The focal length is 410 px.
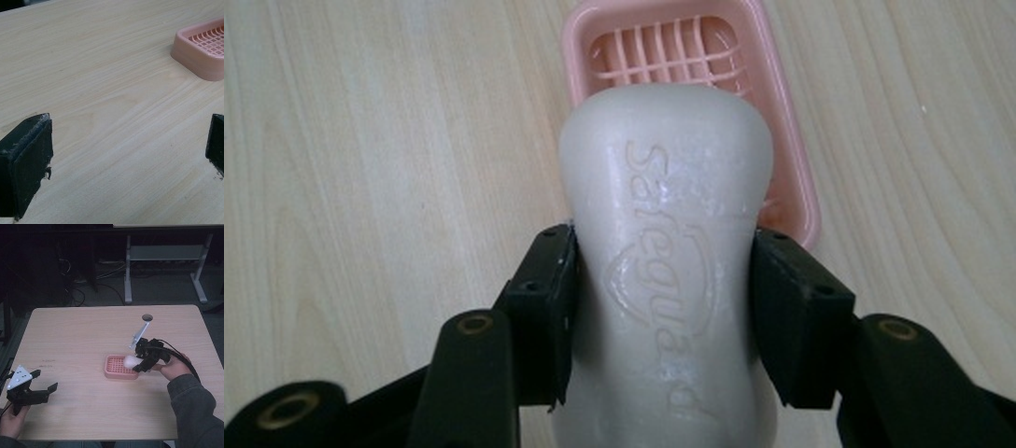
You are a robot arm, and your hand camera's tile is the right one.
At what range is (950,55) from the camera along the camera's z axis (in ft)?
0.644

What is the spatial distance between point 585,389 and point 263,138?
0.206 meters

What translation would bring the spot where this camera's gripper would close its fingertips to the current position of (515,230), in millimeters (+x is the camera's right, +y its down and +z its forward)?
(-55, -3, 70)

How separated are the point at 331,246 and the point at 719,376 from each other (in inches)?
7.27

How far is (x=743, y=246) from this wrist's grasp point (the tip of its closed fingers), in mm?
41

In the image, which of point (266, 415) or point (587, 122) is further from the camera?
point (587, 122)

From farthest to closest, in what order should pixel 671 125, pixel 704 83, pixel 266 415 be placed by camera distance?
pixel 704 83
pixel 671 125
pixel 266 415

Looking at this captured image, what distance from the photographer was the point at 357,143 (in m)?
0.187

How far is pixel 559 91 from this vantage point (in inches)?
7.53

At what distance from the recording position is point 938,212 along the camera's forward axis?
187mm

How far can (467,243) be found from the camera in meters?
0.182

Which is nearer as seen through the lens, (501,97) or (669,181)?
(669,181)

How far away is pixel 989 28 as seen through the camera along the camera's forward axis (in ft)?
0.650

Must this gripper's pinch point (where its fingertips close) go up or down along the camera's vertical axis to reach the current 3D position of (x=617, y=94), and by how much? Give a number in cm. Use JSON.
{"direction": "up", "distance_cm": 3.1}

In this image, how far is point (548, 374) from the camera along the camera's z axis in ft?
0.213

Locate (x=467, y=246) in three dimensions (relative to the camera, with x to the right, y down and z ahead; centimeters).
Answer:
(-6.8, 1.1, 18.2)

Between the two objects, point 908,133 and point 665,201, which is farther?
point 908,133

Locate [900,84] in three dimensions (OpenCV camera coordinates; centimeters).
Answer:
(13.6, -6.7, 19.4)

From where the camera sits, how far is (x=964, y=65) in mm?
196

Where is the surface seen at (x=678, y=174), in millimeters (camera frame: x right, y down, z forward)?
(10, -8, 70)

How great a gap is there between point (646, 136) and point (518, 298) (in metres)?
0.035

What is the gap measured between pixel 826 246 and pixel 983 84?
113 mm

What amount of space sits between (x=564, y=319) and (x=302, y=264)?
172mm

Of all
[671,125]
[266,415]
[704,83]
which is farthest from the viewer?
[704,83]

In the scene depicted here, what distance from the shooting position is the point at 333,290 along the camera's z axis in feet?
0.585

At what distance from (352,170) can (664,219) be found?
17.6 cm

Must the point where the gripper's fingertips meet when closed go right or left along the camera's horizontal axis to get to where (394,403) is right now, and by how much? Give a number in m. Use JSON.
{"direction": "left", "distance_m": 0.042}
